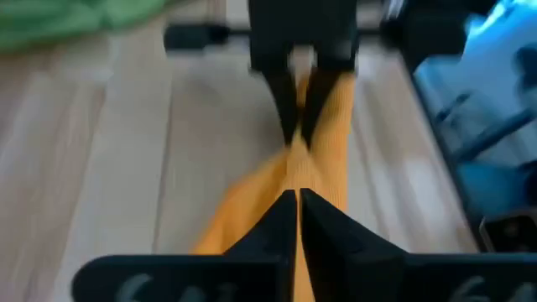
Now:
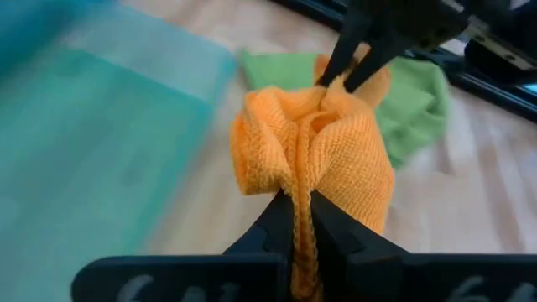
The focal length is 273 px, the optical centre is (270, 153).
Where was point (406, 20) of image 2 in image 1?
out of view
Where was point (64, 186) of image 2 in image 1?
out of view
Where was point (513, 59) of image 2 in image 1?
out of view
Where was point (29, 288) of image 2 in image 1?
out of view
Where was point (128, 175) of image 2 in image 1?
out of view
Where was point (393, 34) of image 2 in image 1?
moved
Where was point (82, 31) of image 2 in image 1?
out of view
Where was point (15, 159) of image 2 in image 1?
out of view
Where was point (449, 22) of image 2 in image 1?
moved
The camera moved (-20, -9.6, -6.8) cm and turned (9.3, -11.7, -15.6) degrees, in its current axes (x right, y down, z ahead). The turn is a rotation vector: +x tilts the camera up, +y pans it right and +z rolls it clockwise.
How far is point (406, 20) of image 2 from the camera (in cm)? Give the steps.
Same point in image 1: out of view, so can't triangulate
Depth ≈ 15.1 cm
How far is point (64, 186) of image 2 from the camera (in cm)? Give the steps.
Same point in image 1: out of view, so can't triangulate
Depth ≈ 20.4 cm
